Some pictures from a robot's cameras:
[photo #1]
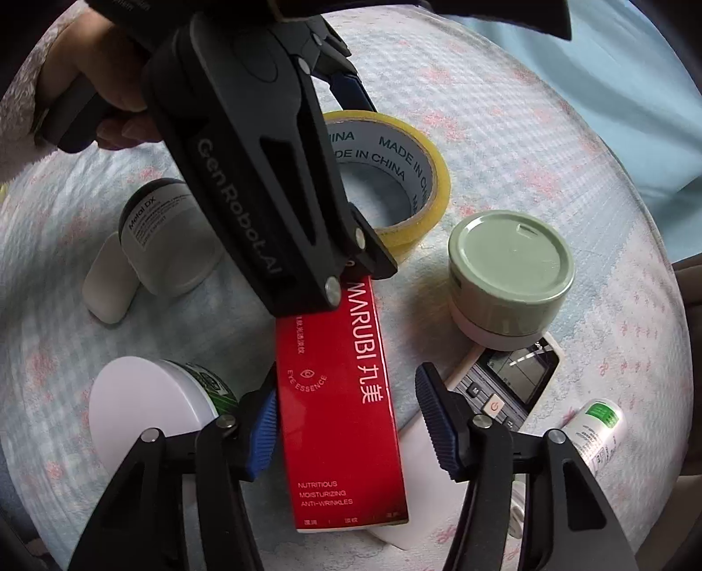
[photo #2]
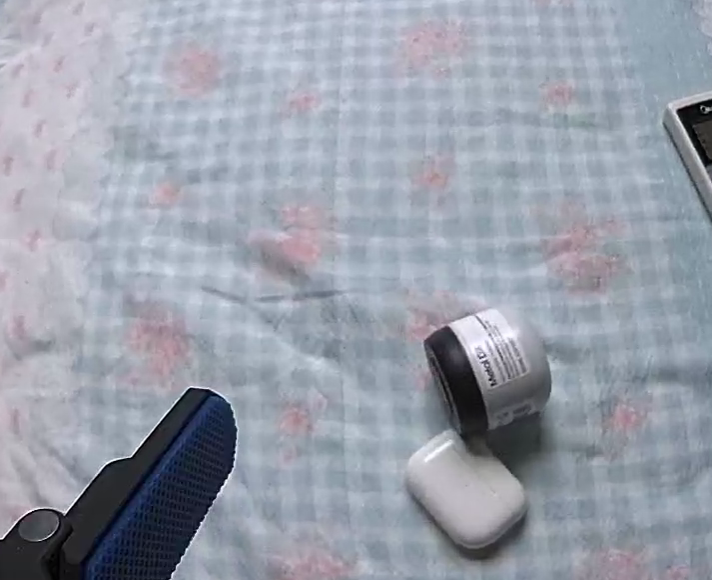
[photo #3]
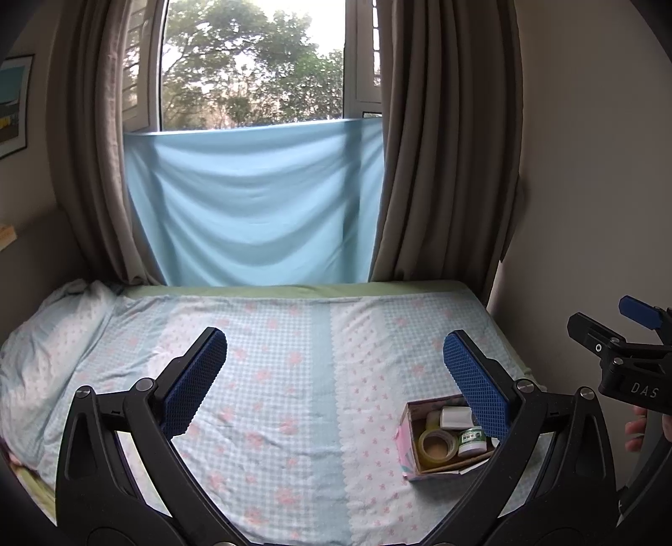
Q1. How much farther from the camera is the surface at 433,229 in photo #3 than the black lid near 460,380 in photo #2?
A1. 0.714 meters

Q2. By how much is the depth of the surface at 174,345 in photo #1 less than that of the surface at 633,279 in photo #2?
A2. 0.193 meters

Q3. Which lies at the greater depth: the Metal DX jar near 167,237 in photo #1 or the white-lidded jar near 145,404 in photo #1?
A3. The Metal DX jar

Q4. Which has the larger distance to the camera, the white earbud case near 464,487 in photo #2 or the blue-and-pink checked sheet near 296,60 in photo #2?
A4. The blue-and-pink checked sheet

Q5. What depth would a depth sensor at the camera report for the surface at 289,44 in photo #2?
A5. Roughly 0.403 meters

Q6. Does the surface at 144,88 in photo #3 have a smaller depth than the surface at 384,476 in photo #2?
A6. No

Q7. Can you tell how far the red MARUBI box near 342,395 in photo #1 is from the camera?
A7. Roughly 0.093 meters

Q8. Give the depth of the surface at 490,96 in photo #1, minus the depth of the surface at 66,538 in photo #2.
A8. 0.134 meters

